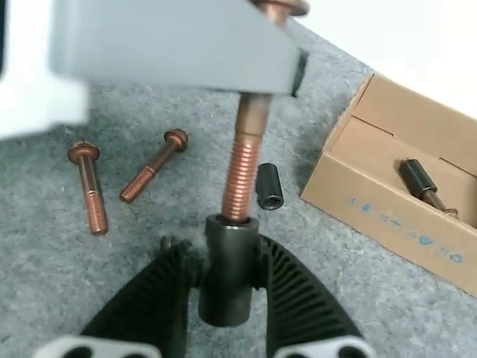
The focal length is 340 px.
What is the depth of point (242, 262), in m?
0.115
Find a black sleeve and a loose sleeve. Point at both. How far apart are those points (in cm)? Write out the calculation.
Black sleeve: at (226, 287), depth ≈ 11.5 cm
Loose sleeve: at (270, 186), depth ≈ 25.1 cm
Offset across the image ≈ 4.0 cm
Depth offset = 25.1 - 11.5 = 13.6 cm
Total distance = √(offset across the image² + depth offset²) = √(4.0² + 13.6²) = 14.2 cm
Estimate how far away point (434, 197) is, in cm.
28.4
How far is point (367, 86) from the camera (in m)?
0.337
